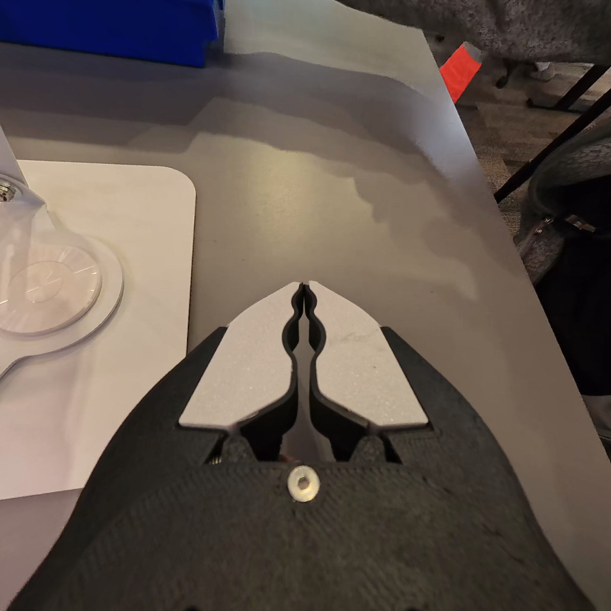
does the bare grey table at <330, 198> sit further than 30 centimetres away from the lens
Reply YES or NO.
NO
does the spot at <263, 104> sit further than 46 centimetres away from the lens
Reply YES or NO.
NO
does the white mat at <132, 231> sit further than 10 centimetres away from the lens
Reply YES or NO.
YES
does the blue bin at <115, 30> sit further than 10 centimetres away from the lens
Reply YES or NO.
YES
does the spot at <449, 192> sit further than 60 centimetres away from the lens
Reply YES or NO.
NO
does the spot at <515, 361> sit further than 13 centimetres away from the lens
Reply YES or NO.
YES
